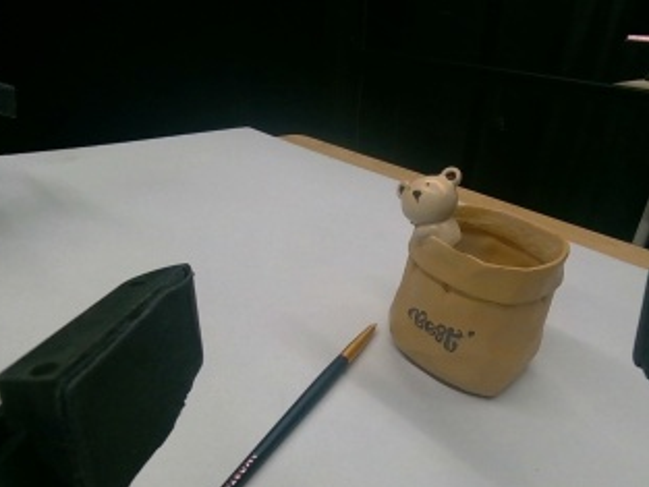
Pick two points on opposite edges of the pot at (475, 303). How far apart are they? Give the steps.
True span ≈ 9.9 cm
Edges: (431, 376), (488, 210)
Span in the image = √((488 − 431)² + (376 − 210)²) = 176 px
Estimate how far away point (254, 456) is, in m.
0.187
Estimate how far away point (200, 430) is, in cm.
20.2
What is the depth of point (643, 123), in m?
1.761
